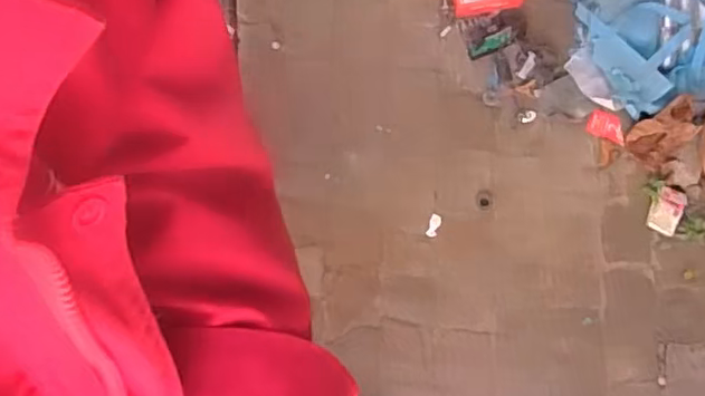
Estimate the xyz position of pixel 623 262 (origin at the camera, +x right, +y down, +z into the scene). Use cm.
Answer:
(56.2, 13.2, 134.0)

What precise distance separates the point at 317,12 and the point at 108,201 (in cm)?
126.2

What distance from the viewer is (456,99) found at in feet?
4.61

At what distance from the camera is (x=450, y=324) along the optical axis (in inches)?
53.88

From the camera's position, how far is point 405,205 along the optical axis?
4.532 feet

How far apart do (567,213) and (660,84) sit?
0.33 metres

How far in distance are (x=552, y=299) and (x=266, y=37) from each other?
0.83 meters

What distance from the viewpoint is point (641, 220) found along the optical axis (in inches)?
52.82

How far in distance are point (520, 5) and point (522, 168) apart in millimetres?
356

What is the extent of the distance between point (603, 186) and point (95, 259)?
49.49 inches

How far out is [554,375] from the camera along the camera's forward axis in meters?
1.33

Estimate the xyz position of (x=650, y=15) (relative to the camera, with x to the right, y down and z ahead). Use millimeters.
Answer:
(633, -387, 1319)

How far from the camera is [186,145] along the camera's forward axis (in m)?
0.35

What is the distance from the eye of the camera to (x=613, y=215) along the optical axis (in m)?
1.35

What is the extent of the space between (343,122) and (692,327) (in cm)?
83.6

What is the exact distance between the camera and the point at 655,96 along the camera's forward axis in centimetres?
131.2

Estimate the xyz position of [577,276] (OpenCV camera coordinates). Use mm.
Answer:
(463, 159, 1343)

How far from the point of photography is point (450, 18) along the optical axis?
140.6cm
